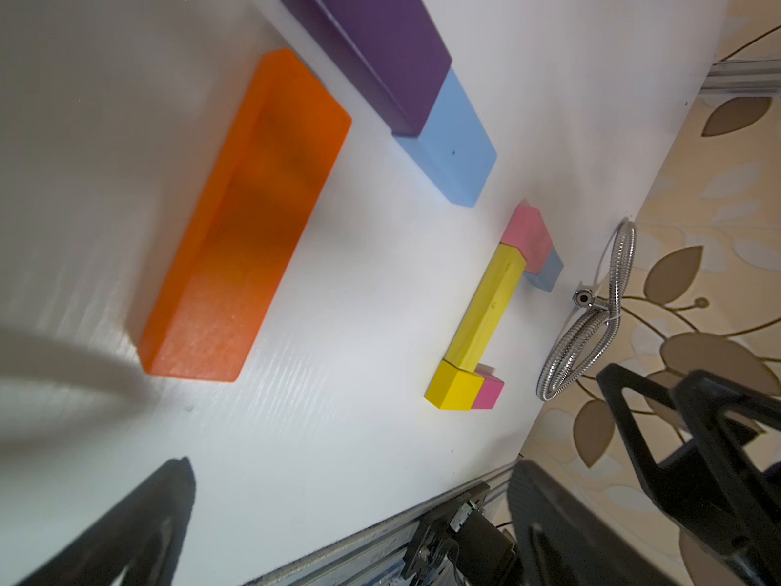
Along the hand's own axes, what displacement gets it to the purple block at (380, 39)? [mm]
right 8, up 107, forward 58
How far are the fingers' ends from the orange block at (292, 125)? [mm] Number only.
96
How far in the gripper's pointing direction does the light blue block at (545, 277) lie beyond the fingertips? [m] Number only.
0.200
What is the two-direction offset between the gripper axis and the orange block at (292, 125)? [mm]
left 17, up 86
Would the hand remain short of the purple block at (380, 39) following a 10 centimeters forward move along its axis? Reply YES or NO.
NO
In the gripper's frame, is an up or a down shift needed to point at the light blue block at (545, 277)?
down
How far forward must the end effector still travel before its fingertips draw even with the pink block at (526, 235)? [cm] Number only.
15.8
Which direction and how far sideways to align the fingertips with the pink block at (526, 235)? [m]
right 0.122
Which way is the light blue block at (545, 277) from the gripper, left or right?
right
